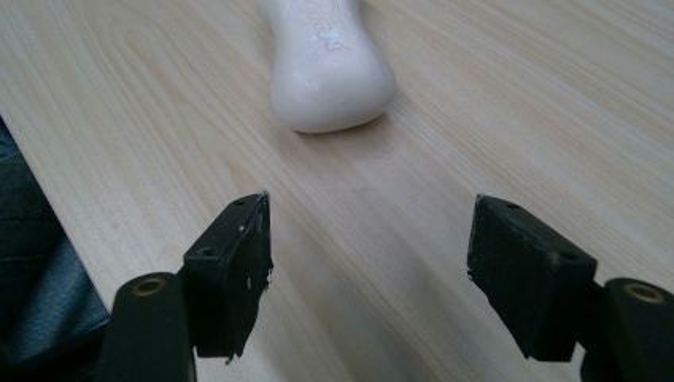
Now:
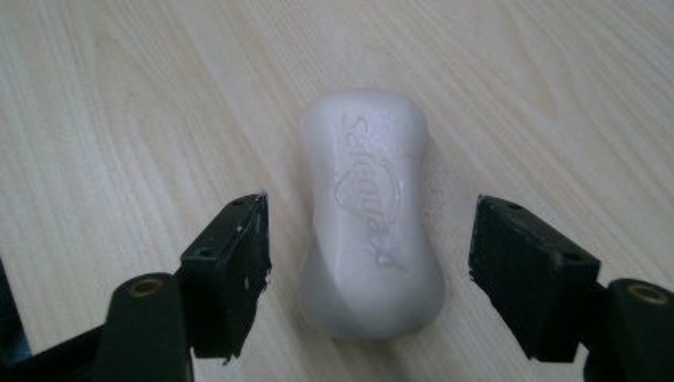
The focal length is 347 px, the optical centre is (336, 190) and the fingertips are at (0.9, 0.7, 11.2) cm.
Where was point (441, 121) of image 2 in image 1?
out of view
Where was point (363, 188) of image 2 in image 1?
[308, 7]
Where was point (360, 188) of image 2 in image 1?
[305, 7]
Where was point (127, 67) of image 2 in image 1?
[109, 1]
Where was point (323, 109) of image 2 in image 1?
out of view
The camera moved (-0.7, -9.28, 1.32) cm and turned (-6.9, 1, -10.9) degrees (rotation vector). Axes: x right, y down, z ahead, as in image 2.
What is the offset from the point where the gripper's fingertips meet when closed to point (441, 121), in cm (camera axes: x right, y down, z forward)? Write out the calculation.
In image 1: out of view, so can't triangulate
Estimated depth ≈ 16.1 cm
Right of the camera = (x - centre x) · depth / focal length = (441 - 336) · 16.1 / 347 = 4.9 cm
Down from the camera = (y - centre y) · depth / focal length = (121 - 190) · 16.1 / 347 = -3.2 cm
From the fingertips = (right, down, depth) - fingertips = (4.9, -3.2, 16.1) - (0.9, 0.7, 11.2) = (4.0, -3.9, 4.9) cm
Between the fingers? no
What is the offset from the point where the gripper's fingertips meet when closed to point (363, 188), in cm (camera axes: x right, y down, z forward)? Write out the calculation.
In image 1: (308, 7)
Lens distortion: small
Corrected for the turn = (308, 7) rotated by (6.9, -1, 10.9) degrees = (342, -53)
Disparity in y = -53 - 188 = -241 px
Pixels from centre = -53 - 190 = -243 px
Depth = (focal length · move down - pixels from centre · move ahead) / disparity = (347 · (-9.28) - (-243) · 1.32) / (-241) = (-3220.16 - (-320.76)) / (-241) = -2899.4 / (-241) = 12.0 cm
Right of the camera = (x - centre x) · depth / focal length = (363 - 336) · 12.0 / 347 = 0.9 cm
Down from the camera = (y - centre y) · depth / focal length = (188 - 190) · 12.0 / 347 = -0.1 cm
From the fingertips = (right, down, depth) - fingertips = (0.9, -0.1, 12.0) - (0.9, 0.7, 11.2) = (0.0, -0.8, 0.8) cm
Between the fingers? maybe
